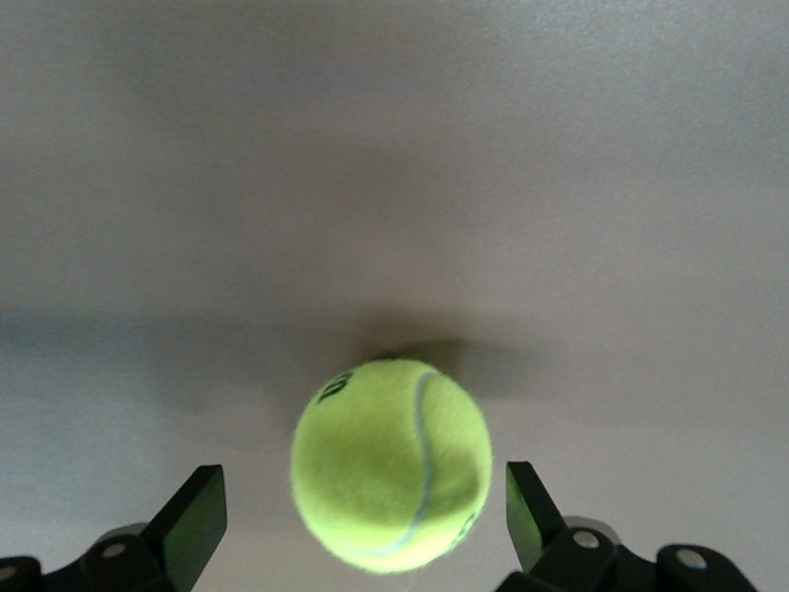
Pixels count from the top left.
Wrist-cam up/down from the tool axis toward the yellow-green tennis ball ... Up
